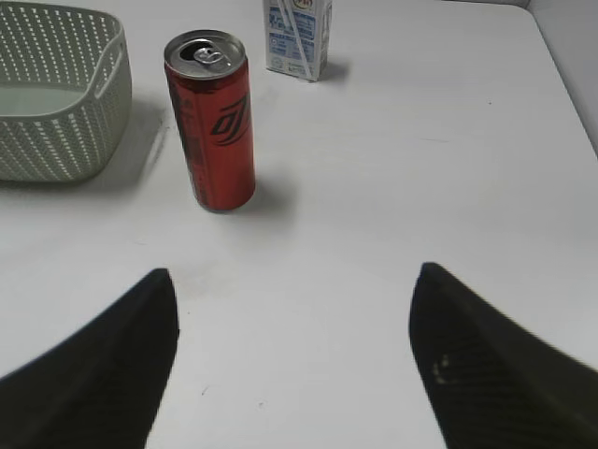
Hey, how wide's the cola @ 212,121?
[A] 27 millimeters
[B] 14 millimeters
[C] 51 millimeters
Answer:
[C] 51 millimeters
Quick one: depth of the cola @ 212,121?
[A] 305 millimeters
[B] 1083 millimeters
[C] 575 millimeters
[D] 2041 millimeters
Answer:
[A] 305 millimeters
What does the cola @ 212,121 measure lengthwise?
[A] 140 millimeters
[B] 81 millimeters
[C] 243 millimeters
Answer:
[A] 140 millimeters
